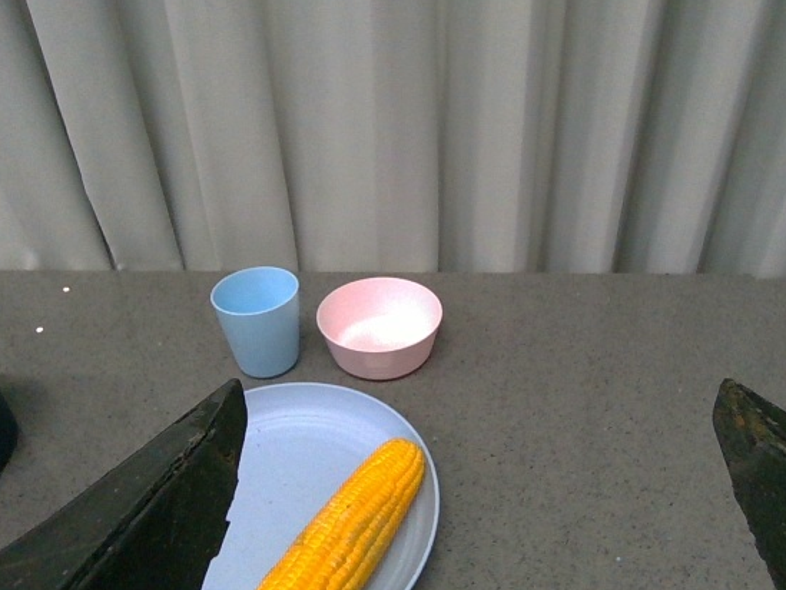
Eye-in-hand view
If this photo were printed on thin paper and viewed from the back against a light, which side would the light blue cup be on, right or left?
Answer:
Right.
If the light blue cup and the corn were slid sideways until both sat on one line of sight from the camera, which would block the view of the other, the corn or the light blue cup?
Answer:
The corn.
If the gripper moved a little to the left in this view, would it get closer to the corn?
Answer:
Yes.
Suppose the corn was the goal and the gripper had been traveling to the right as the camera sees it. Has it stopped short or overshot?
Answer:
Overshot.
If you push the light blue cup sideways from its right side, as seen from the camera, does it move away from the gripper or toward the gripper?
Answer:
Away from the gripper.
